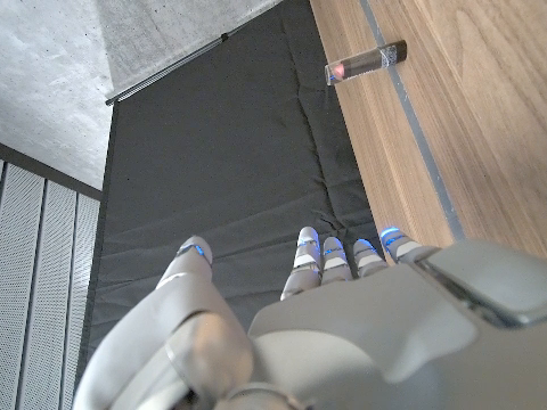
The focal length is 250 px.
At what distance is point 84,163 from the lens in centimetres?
149.2

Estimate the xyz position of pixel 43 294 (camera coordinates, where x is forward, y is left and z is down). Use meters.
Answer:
(1.272, 1.218, 0.436)

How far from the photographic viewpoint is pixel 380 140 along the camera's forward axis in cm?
37.5

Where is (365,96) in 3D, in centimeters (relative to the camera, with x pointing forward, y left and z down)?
(40.4, -14.1, -15.4)

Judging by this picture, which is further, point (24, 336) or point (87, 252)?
point (87, 252)

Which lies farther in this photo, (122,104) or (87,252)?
(87,252)

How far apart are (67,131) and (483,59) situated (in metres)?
1.628

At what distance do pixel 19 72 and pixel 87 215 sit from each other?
2.978 ft

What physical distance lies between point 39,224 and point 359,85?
1.721m

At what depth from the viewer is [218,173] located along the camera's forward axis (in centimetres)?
77.8

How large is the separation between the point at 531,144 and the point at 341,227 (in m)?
0.471

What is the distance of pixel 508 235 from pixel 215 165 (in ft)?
2.360

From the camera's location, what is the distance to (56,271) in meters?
1.365

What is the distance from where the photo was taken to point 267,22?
0.908 m

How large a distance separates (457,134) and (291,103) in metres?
0.613

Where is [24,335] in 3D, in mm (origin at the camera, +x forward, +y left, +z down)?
(1144, 1200, 578)

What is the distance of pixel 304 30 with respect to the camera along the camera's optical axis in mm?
826

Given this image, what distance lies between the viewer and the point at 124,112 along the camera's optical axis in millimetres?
1051

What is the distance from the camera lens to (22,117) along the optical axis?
45.00 inches

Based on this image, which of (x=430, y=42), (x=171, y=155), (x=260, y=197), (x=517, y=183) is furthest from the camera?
(x=171, y=155)

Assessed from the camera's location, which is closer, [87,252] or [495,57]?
[495,57]

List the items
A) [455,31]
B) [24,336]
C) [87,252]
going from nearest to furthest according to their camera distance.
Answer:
[455,31], [24,336], [87,252]

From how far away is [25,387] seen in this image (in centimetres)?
109.7
